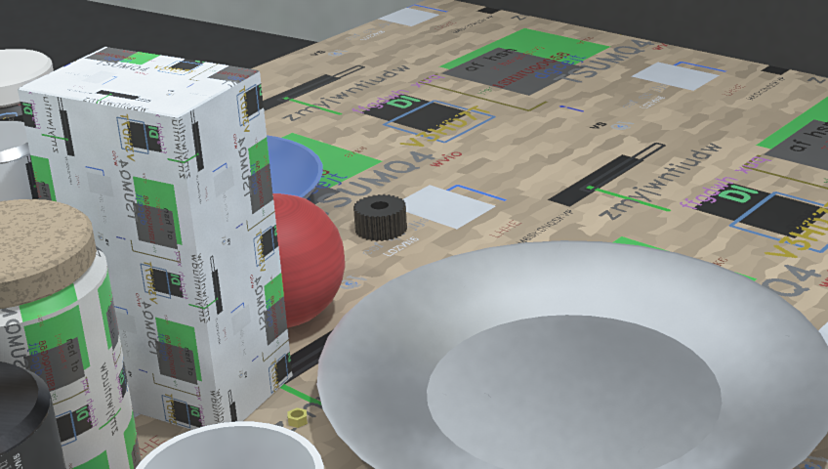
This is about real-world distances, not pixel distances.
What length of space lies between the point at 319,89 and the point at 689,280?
450mm

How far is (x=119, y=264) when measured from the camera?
0.65 m

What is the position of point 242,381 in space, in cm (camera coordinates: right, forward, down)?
(-8.7, 67.3, 7.5)

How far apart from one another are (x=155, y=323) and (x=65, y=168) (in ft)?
0.29

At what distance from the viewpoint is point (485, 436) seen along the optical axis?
0.65m

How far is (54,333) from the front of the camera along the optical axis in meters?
0.55

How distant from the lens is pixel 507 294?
76.5cm

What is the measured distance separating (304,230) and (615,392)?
191mm

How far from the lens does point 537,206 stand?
888 mm

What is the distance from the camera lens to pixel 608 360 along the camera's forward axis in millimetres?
709

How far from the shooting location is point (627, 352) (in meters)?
0.71

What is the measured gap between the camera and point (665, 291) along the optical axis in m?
0.75

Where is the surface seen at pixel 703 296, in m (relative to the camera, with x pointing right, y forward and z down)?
(0.163, 0.742, 0.035)

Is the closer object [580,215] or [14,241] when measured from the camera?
[14,241]

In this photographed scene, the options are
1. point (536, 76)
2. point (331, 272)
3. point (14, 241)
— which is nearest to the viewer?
point (14, 241)

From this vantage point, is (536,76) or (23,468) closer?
(23,468)

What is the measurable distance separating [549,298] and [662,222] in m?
0.14
